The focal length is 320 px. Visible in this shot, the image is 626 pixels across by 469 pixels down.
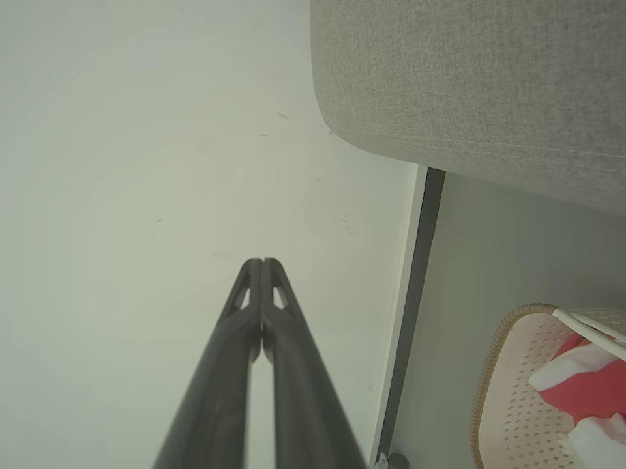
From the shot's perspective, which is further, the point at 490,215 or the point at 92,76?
the point at 490,215

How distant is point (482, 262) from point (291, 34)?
52.6 cm

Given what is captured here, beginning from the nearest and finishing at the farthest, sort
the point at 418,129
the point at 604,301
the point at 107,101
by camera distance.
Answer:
the point at 418,129 < the point at 604,301 < the point at 107,101

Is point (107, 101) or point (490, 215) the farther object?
point (490, 215)

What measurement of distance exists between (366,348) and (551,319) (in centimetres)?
52.7

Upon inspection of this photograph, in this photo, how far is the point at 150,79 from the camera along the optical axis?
0.51 meters

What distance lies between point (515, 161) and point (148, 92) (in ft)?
1.77

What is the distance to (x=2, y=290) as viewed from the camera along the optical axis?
547 mm

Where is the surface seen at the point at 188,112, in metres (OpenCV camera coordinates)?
(-0.214, -0.211, 0.537)

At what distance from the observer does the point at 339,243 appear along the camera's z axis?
698 mm

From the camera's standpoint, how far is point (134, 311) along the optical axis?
2.105 ft

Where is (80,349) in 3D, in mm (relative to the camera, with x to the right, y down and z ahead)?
(-528, 260, 638)

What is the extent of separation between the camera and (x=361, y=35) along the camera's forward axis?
0.872ft

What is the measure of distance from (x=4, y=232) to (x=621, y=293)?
0.96 metres

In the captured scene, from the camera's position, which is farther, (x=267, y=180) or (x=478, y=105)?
(x=267, y=180)

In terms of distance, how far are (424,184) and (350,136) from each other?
1.108 ft

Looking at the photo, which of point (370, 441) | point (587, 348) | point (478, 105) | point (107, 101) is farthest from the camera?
point (370, 441)

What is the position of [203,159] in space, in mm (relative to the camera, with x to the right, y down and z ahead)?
(-201, -137, 570)

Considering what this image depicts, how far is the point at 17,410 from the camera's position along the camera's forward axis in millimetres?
649

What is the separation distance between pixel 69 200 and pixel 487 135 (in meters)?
0.64

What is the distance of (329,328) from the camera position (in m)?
0.78

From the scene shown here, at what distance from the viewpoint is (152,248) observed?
1.981ft

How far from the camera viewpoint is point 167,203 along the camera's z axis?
1.905ft
